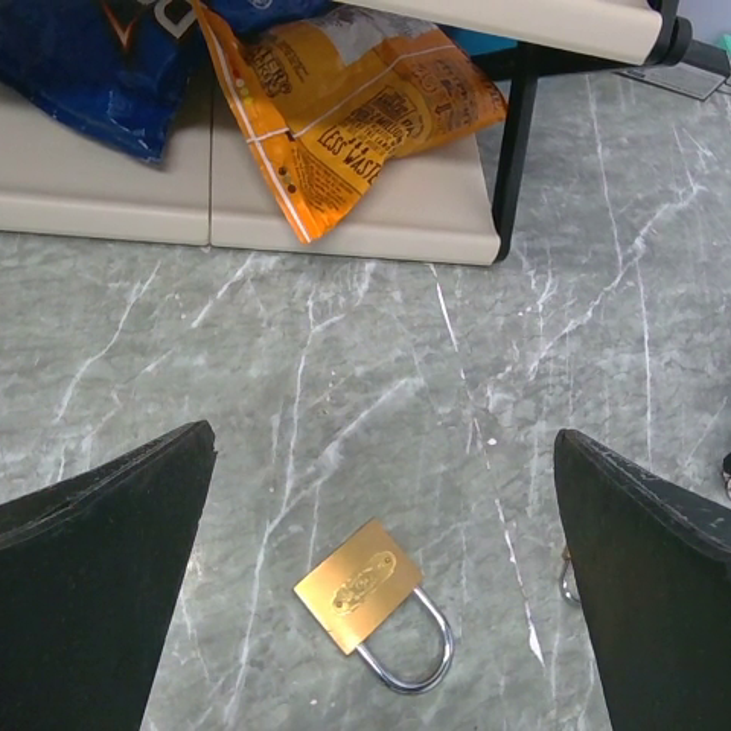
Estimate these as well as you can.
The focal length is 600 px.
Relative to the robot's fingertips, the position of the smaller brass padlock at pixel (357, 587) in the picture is lower.
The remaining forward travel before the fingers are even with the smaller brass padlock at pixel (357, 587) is 4.6 cm.
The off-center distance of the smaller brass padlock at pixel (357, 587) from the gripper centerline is 2.3 cm left.
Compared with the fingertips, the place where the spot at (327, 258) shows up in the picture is higher.
